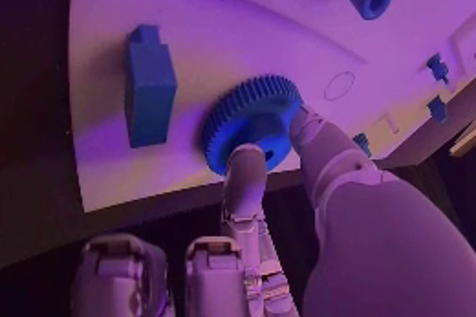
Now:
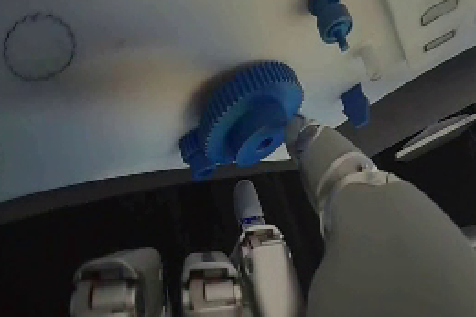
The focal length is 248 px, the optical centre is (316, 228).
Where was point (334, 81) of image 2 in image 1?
[427, 95]
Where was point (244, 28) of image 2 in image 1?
[402, 76]
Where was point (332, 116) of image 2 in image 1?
[420, 118]
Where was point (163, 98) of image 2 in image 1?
[359, 112]
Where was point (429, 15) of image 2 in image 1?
out of view
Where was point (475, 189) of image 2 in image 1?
out of view
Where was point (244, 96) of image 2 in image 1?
moved
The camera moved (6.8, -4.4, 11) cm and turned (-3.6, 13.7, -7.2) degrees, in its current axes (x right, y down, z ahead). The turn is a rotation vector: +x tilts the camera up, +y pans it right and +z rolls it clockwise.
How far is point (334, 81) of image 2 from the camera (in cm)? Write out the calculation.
In image 1: (427, 95)
Lens distortion: too large to triangulate
Depth by eye ≈ 16.1 cm
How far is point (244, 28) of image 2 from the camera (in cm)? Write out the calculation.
In image 1: (402, 76)
Lens distortion: too large to triangulate
Depth by eye ≈ 8.3 cm
